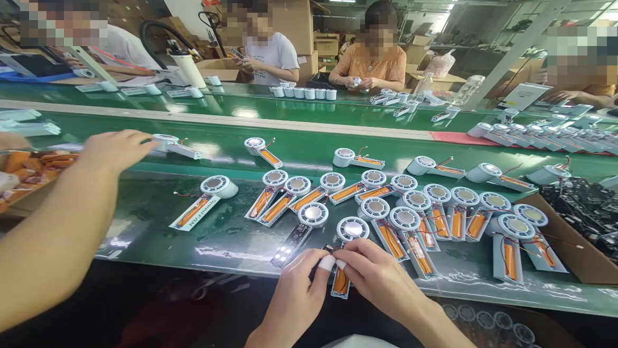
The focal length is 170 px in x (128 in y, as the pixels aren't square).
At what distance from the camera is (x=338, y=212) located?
411 millimetres

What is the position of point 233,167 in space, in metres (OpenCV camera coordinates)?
(-0.241, -0.029, 0.584)

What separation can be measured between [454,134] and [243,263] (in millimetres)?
896

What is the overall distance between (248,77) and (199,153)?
50.85 inches

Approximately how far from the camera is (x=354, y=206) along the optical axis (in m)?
0.41

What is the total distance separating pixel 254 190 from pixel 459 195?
0.49 m

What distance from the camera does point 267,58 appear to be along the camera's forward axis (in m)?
1.15

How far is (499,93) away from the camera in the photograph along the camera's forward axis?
90.5cm

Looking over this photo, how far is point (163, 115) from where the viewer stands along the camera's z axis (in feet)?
2.70

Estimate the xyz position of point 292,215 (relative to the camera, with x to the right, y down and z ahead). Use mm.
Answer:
(-33, 124, 392)

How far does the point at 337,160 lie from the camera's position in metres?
0.49

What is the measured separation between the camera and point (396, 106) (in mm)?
802

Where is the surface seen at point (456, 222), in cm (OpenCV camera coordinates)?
(31.2, 13.7, 31.9)

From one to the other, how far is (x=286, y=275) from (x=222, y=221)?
23.1 cm

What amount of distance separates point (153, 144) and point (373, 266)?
583mm

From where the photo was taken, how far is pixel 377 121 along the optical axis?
1332mm

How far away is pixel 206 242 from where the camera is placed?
36.6cm

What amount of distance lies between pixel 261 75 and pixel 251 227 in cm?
148.0
